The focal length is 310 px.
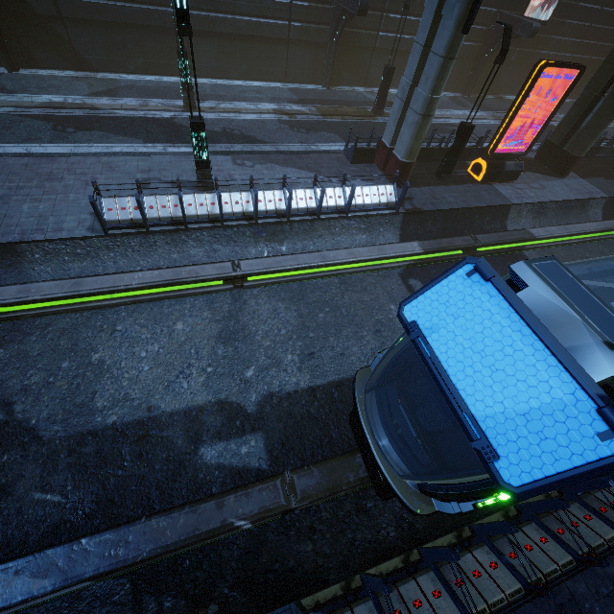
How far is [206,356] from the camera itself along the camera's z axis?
8.84 meters

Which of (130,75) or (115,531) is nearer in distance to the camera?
(115,531)

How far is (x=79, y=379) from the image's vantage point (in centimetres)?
796

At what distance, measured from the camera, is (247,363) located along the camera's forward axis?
29.1 feet

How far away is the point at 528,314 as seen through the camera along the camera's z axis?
348 cm

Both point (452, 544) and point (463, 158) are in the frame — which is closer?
point (452, 544)

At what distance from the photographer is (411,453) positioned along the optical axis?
5027 mm

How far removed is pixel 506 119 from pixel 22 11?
2360cm

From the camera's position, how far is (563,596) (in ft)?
18.5

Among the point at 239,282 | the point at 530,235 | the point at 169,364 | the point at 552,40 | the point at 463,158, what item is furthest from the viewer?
the point at 552,40

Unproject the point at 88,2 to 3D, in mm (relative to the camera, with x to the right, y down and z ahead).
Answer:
(-10975, -15317, 15438)

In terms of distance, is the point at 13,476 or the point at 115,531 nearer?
the point at 115,531

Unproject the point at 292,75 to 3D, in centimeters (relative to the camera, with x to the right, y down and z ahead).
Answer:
(-100, -1558, 2064)

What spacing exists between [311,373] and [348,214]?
6679 millimetres

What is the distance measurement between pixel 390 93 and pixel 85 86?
1929 centimetres

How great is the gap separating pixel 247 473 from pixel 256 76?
23052 mm

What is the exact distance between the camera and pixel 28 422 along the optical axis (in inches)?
283

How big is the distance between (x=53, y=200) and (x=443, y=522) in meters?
14.6

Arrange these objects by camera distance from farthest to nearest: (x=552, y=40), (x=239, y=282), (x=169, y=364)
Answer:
1. (x=552, y=40)
2. (x=239, y=282)
3. (x=169, y=364)

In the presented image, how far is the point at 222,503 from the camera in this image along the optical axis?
6125 mm

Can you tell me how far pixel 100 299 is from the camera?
30.5 ft

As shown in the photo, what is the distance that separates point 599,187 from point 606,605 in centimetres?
1989

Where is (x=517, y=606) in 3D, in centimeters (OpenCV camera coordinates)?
(313, 446, 457)
